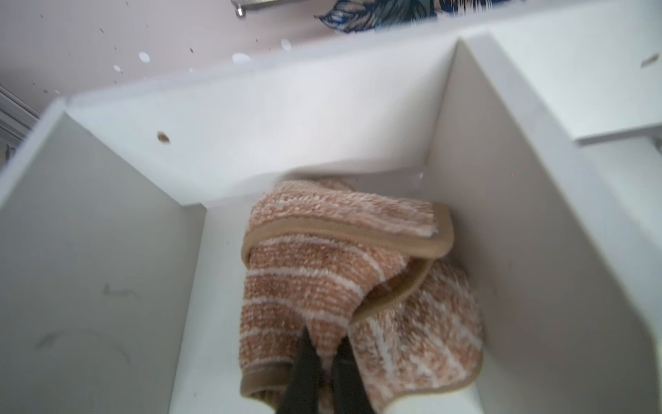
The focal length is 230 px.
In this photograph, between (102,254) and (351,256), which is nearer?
(351,256)

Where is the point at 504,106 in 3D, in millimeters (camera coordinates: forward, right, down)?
(74, 57, -29)

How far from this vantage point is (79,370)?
0.098 metres

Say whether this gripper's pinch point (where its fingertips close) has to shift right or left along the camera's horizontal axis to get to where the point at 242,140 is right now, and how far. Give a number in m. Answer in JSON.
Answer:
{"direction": "left", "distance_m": 0.047}

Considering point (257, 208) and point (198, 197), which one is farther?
point (198, 197)

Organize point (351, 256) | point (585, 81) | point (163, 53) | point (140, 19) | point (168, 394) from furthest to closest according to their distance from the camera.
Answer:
point (163, 53), point (140, 19), point (168, 394), point (585, 81), point (351, 256)

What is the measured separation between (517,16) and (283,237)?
0.412 feet

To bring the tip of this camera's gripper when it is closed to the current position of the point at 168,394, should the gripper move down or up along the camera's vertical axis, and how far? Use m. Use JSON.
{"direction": "down", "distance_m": 0.057}

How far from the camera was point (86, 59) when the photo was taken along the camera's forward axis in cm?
31.8

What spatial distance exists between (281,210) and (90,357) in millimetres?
105

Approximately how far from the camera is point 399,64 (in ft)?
0.330

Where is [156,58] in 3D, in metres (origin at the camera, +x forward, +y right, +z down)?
(0.329, -0.243, -0.192)

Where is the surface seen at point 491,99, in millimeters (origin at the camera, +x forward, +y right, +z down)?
(80, 57, -34)

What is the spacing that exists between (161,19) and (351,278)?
39.2 centimetres

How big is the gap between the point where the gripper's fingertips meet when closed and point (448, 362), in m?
0.053

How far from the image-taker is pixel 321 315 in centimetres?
8.0

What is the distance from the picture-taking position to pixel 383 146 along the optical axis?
0.136 m

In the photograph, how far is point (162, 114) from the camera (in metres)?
0.112

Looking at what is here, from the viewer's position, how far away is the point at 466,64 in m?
0.092

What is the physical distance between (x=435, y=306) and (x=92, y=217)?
0.162 meters

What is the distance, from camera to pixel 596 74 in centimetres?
10.9

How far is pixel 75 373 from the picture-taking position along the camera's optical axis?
0.317 feet

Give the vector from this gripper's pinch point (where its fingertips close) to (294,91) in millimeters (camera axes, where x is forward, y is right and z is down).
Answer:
(12, -15, -98)

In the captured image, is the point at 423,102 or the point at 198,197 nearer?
the point at 423,102

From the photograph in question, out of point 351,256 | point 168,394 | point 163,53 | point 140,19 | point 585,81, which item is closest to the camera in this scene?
point 351,256

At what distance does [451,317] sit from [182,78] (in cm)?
15.6

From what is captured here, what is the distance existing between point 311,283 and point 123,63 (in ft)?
1.415
